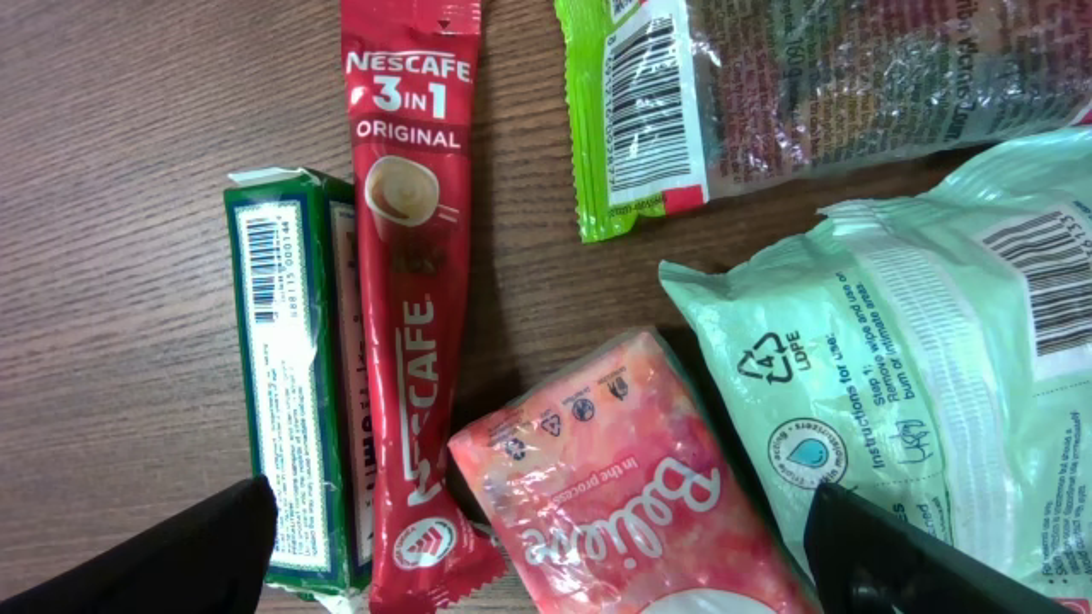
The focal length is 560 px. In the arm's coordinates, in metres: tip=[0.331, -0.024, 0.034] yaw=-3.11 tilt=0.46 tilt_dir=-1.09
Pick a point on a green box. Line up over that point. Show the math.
Green box: pixel (290, 205)
Where the gripper would land: (559, 474)
Offset right in the image ≈ -0.059 m
Offset up in the image ≈ 0.056 m
Image right, in the arm's axes = (cos(yaw), sin(yaw)) = (cos(-3.11), sin(-3.11)) = (-1.000, -0.032)
Image up, in the arm's axes = (-sin(yaw), cos(yaw)) = (0.032, -1.000)
Move = offset right · image right + offset up · image up = -0.059 · (-1.000, -0.032) + 0.056 · (0.032, -1.000) = (0.061, -0.054) m
Goal = tip + move = (0.331, -0.024) + (0.061, -0.054) = (0.392, -0.078) m
Length of the move = √(0.061² + (-0.054)²) = 0.081 m
Lined up to begin with (within 0.02 m)? 0.081 ≥ 0.02, so no
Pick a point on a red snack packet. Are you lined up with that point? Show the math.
Red snack packet: pixel (406, 40)
Where the gripper would land: (559, 474)
Offset right in the image ≈ -0.042 m
Offset up in the image ≈ 0.099 m
Image right, in the arm's axes = (cos(yaw), sin(yaw)) = (cos(-3.11), sin(-3.11)) = (-1.000, -0.032)
Image up, in the arm's axes = (-sin(yaw), cos(yaw)) = (0.032, -1.000)
Move = offset right · image right + offset up · image up = -0.042 · (-1.000, -0.032) + 0.099 · (0.032, -1.000) = (0.045, -0.098) m
Goal = tip + move = (0.331, -0.024) + (0.045, -0.098) = (0.376, -0.122) m
Length of the move = √(0.045² + (-0.098)²) = 0.108 m
Lined up (within 0.02 m)? 0.108 ≥ 0.02, so no
